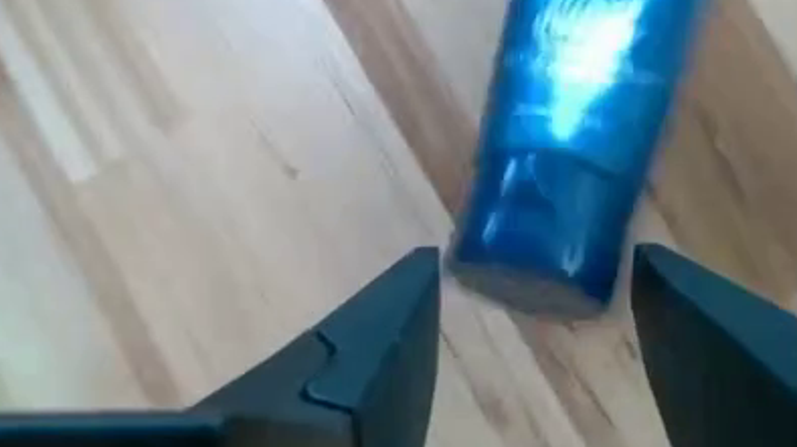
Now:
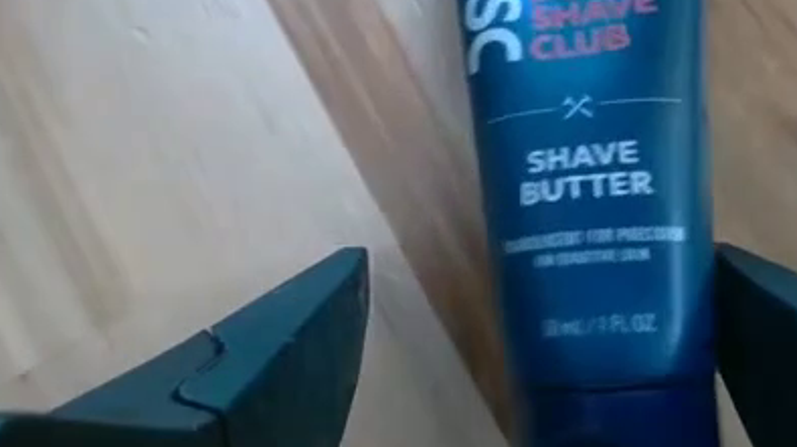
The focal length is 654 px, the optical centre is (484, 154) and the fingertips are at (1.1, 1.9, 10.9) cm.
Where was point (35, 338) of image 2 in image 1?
[121, 137]
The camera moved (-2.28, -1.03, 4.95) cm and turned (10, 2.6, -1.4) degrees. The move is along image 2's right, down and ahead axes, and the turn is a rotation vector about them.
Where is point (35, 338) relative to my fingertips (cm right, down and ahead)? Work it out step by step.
Same point in image 1: (121, 137)
Lens distortion: small
Corrected for the turn = (121, 137) rotated by (-10, -2.6, 1.4) degrees = (76, 243)
Disparity in y = 243 - 338 = -95 px
Pixels from centre = 243 - 154 = 89 px
Depth = (focal length · move down - pixels from centre · move ahead) / disparity = (654 · (-1.03) - 89 · 4.95) / (-95) = (-673.62 - 440.55) / (-95) = -1114.17 / (-95) = 11.7 cm
Right of the camera = (x - centre x) · depth / focal length = (35 - 484) · 11.7 / 654 = -8.0 cm
Down from the camera = (y - centre y) · depth / focal length = (338 - 154) · 11.7 / 654 = 3.3 cm
Offset = (right, down, depth) - fingertips = (-8.0, 3.3, 11.7) - (1.1, 1.9, 10.9) = (-9.1, 1.4, 0.8) cm
Between the fingers? no
